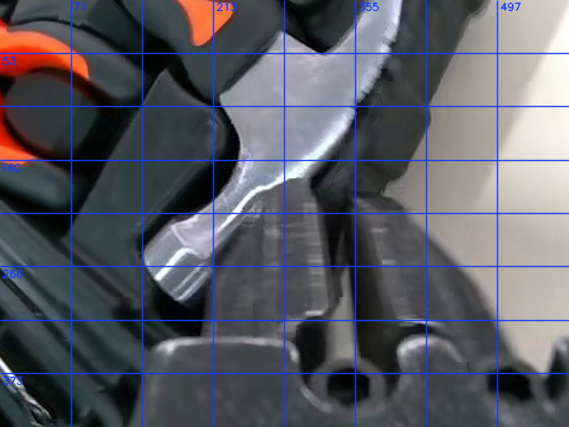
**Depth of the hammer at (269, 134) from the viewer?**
Close to 4.7 inches.

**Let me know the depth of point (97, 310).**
Around 4.9 inches.

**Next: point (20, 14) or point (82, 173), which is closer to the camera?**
The closer one is point (82, 173).

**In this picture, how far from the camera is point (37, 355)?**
It's 5.5 inches away.

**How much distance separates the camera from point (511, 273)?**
4.5 inches from the camera.

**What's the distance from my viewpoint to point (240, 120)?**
It's 4.9 inches away.

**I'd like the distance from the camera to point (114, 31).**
That's 6.3 inches.

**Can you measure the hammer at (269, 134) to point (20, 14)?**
Around 4.8 inches.

